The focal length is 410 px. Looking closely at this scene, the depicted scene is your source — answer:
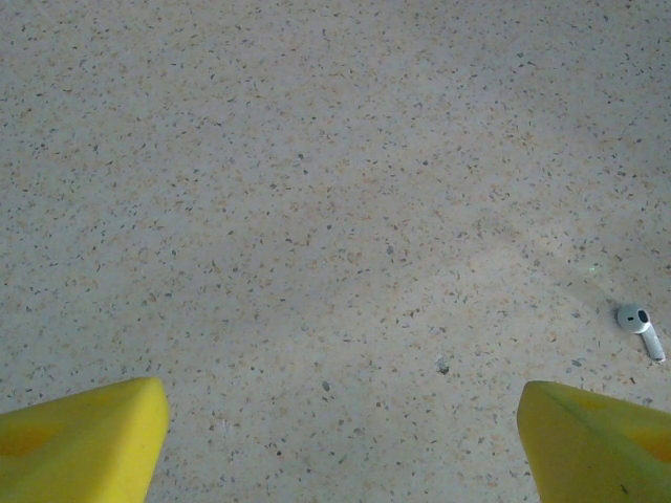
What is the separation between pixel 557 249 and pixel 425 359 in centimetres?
10.3

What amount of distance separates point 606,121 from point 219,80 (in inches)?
10.32

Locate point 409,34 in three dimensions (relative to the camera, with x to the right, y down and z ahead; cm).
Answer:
(5.3, -15.6, 29.2)

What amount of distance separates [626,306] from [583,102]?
13.8 centimetres

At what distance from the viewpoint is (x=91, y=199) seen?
260 millimetres

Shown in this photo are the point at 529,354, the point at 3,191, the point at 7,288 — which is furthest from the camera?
the point at 3,191

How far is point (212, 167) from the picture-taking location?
264 millimetres

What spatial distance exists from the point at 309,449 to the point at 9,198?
0.809 feet

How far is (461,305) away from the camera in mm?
232

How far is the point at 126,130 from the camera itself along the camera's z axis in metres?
0.28

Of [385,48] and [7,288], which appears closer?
[7,288]

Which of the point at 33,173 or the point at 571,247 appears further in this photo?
the point at 33,173

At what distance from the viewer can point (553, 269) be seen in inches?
9.30

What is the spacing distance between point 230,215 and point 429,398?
0.16m

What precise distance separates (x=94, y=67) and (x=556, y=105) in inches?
12.77

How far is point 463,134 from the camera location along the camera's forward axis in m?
0.27

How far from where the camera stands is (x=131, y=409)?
0.08 metres

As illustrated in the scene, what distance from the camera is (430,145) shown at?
0.26m

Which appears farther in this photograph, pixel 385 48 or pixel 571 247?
pixel 385 48

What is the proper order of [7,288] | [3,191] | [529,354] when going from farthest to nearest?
[3,191] → [7,288] → [529,354]

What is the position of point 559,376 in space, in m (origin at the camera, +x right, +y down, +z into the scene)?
(0.121, 0.068, 0.218)

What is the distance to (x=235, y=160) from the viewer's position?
0.27 m

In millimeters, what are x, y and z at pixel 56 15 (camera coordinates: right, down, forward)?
(-213, -180, 309)
